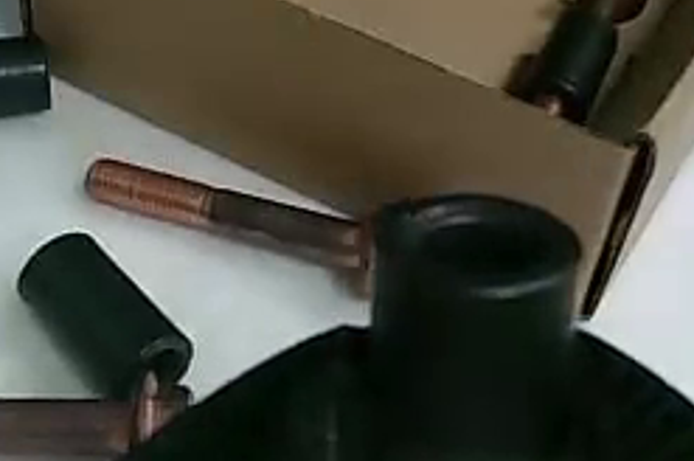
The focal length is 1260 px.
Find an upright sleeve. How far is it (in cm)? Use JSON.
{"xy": [462, 403], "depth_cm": 12.2}
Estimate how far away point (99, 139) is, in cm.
29.9
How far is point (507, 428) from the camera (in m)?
0.123
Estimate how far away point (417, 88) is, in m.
0.260
